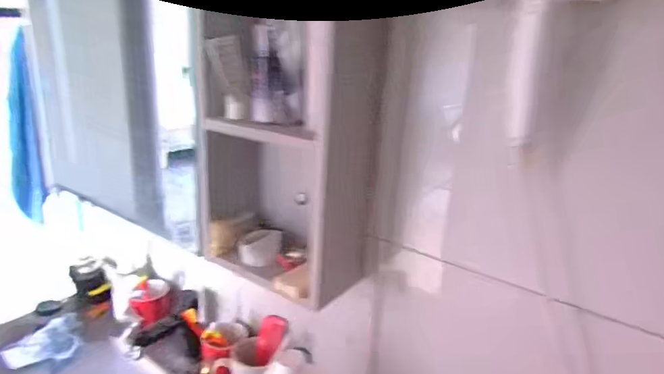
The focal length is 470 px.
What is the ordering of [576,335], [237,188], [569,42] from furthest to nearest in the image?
[237,188] → [576,335] → [569,42]

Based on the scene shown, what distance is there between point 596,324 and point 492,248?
5.60 inches

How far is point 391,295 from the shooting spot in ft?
2.241

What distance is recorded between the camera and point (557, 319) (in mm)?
562

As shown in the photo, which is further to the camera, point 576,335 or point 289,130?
point 289,130

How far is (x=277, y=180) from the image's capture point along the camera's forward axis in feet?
2.395

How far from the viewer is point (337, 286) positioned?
0.637m

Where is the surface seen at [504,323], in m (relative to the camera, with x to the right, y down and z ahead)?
(0.221, 0.175, 0.599)

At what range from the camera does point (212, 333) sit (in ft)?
2.727

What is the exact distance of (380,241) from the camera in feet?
2.223

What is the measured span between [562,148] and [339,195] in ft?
0.866

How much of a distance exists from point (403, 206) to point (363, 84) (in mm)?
178

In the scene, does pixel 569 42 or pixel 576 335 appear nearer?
pixel 569 42

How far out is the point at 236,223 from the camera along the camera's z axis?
2.456 ft

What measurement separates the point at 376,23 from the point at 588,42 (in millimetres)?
245

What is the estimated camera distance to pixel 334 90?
54.2 centimetres

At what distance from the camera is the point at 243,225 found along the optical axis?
757mm

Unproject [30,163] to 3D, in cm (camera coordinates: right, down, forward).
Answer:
(-81.1, -6.3, 125.9)

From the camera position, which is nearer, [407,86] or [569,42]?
[569,42]

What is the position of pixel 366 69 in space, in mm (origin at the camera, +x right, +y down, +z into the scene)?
(45, -156, 622)

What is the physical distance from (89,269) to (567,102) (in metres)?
1.069

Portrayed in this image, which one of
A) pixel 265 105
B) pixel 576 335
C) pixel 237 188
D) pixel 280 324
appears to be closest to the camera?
pixel 576 335

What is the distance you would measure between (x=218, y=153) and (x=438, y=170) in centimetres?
32.3
